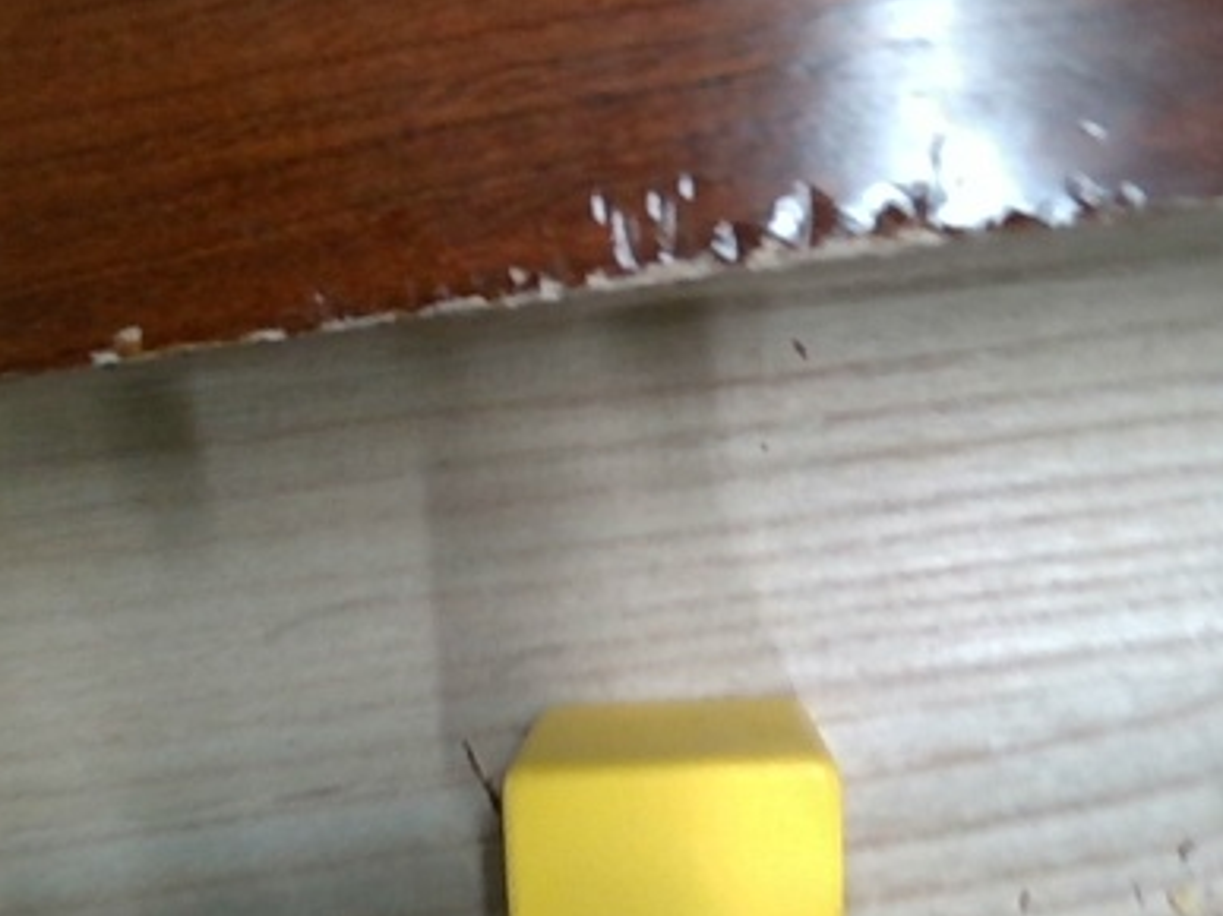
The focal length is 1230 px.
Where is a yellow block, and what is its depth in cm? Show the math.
Position in the image: (674, 835)
Opposite edges: (511, 902), (842, 888)
Size in pixels = √((842 - 511)² + (902 - 888)²) = 331 px
Actual size ≈ 4.8 cm
Depth = focal length × actual size / size in pixels = 1230 × 4.8 / 331 = 17.8 cm
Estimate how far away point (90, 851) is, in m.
0.221
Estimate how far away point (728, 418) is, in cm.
21.9
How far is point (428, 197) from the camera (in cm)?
13.3
